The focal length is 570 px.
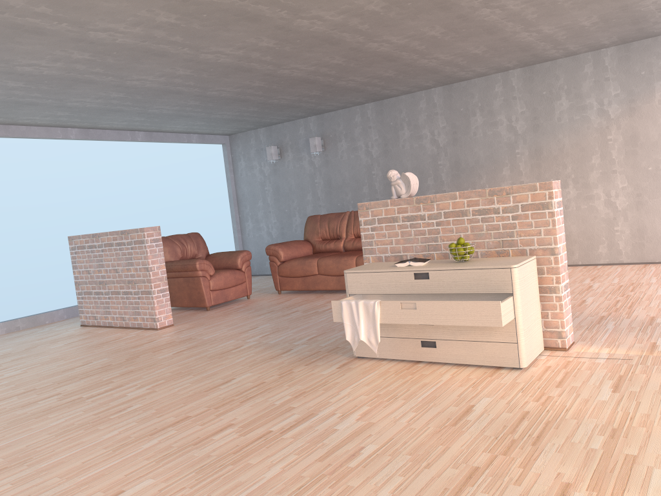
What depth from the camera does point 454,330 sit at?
348 centimetres

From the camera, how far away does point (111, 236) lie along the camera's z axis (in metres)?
6.12

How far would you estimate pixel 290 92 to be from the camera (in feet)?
22.6

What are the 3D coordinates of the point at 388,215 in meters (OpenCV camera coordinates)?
(0.42, -0.24, 4.16)

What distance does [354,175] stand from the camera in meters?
8.58

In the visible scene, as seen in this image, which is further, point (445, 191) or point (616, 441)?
point (445, 191)

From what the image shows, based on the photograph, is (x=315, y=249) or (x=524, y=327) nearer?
(x=524, y=327)

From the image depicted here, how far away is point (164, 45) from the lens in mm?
4540

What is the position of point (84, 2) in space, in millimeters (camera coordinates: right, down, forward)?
(-1512, -1508, 3515)

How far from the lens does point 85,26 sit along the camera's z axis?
3932 mm

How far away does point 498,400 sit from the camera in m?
2.86

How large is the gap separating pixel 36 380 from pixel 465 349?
3.19 metres

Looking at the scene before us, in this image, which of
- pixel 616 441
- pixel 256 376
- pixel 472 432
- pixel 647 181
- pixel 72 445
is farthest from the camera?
pixel 647 181

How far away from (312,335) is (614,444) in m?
2.85

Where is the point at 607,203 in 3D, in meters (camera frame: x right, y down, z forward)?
(3.21, -0.52, 6.65)

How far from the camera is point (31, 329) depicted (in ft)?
22.5

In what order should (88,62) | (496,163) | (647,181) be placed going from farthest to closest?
(496,163) > (647,181) > (88,62)

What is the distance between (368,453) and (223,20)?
316cm

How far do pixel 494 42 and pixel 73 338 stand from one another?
5.21 metres

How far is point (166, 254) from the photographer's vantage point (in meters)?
7.07

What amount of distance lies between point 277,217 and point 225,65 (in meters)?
4.36

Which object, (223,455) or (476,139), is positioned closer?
(223,455)

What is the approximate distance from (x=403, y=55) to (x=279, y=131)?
12.7 feet
